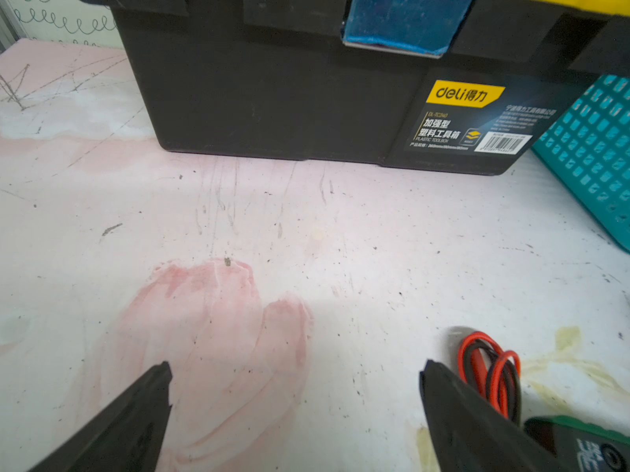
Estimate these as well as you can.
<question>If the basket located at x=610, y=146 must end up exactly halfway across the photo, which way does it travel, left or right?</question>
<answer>Left.</answer>
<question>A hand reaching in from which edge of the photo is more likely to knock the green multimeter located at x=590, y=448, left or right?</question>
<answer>Right.</answer>
